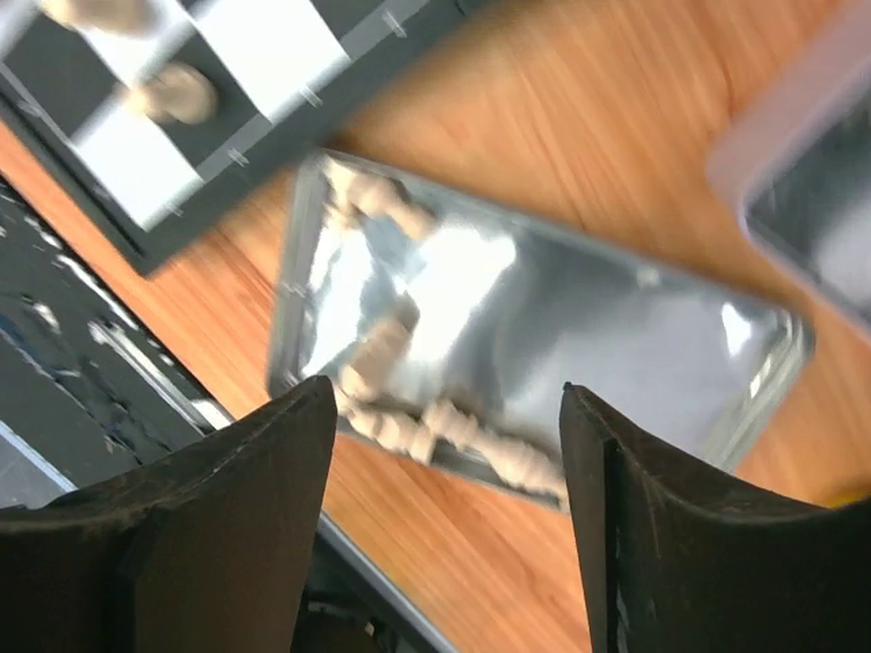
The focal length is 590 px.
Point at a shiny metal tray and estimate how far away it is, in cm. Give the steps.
Pixel: (547, 312)
Opposite edges: (282, 268), (790, 383)
Apparent size = √((790 - 282)² + (383 - 268)²) = 521 px
Actual size ≈ 19.7 cm
Distance from the camera = focal length · actual size / apparent size = 590 · 19.7 / 521 = 22.3 cm
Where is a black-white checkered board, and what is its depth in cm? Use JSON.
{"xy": [294, 57], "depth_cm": 18.0}
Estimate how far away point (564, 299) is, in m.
0.222
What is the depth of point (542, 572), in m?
0.293
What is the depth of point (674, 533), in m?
0.066
